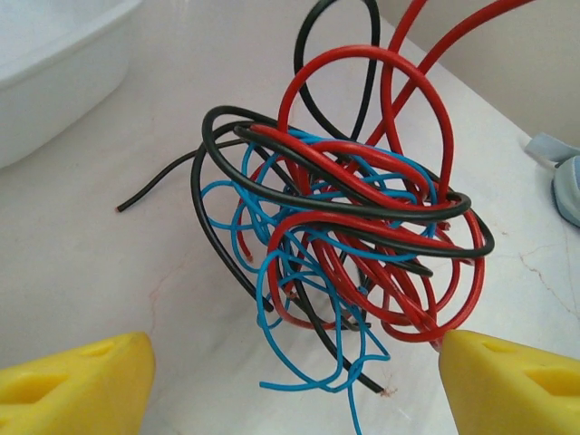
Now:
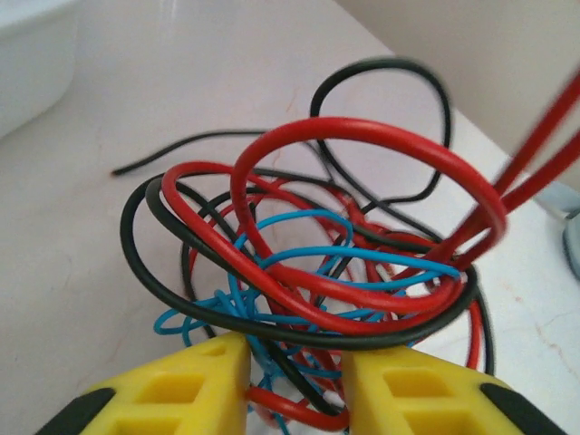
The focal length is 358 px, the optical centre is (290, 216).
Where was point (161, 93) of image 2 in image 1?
[193, 75]
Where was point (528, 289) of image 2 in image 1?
[514, 226]
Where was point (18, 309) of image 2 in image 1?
[114, 233]
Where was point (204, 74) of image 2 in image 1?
[226, 57]
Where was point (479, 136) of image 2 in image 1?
[474, 97]
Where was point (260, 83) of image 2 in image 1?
[273, 61]
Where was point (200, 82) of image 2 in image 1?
[223, 63]
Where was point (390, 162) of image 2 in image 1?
hidden
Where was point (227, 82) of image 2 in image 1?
[245, 62]
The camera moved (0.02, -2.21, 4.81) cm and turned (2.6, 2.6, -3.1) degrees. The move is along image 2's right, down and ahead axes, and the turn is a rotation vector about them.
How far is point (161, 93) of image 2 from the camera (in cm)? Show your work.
Match in image 1: (193, 75)
Lens distortion: small
With the camera's turn undone = (193, 75) rotated by (-2.6, -2.6, 3.1) degrees = (185, 86)
Disparity in x = 185 − 161 = 24 px
Pixels from centre = 185 − 290 = -105 px
Depth = (focal length × move right − pixels from centre × move ahead) ÷ disparity = (358 × 0.02 − (-105) × 4.81) ÷ 24 = (7.16 − (-505.05)) ÷ 24 = 512.21 ÷ 24 = 21.3 cm
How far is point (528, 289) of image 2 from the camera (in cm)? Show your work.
Match in image 1: (514, 226)
Lens distortion: small
With the camera's turn undone = (514, 226) rotated by (-2.6, -2.6, 3.1) degrees = (491, 253)
Disparity in x = 491 − 528 = -37 px
Pixels from centre = 491 − 290 = 201 px
Depth = (focal length × move right − pixels from centre × move ahead) ÷ disparity = (358 × 0.02 − 201 × 4.81) ÷ (-37) = (7.16 − 966.81) ÷ (-37) = -959.65 ÷ (-37) = 25.9 cm
